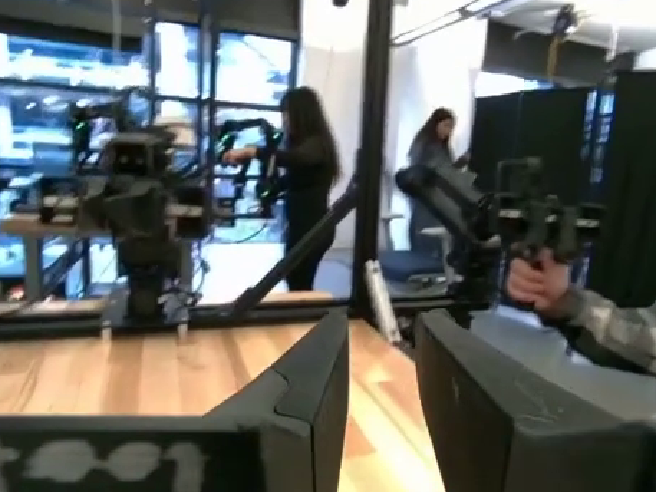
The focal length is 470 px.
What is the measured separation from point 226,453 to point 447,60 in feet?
16.538

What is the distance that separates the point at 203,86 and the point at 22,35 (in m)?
1.446

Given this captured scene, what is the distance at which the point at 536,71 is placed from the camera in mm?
4806

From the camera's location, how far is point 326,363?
0.249ft

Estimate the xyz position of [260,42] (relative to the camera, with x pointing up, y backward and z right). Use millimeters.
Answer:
(1878, -4304, -618)

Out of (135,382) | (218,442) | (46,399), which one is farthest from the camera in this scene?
(135,382)

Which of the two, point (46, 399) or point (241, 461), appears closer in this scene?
point (241, 461)

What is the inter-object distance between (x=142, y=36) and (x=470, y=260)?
4084mm

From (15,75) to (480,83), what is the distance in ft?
13.773

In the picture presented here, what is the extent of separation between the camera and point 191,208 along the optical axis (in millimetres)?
550

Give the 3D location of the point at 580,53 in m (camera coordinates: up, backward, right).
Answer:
(2.063, -4.868, 2.710)

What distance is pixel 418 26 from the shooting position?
4.459 metres

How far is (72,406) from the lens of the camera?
1.646ft

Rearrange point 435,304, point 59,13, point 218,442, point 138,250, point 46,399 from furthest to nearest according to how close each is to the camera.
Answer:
point 59,13 > point 435,304 > point 138,250 > point 46,399 > point 218,442

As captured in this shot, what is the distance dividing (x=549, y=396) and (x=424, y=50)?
493.6 centimetres

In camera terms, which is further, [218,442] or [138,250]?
[138,250]

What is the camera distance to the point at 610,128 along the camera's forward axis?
283.2cm

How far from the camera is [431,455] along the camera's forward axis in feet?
1.475

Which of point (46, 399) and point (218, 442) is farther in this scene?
point (46, 399)

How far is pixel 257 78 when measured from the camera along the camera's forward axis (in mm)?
4340

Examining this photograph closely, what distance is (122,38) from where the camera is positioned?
4.025 meters

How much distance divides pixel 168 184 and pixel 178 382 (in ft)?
0.797

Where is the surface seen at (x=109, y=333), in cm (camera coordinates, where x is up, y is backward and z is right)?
(-13.0, -69.6, -32.3)
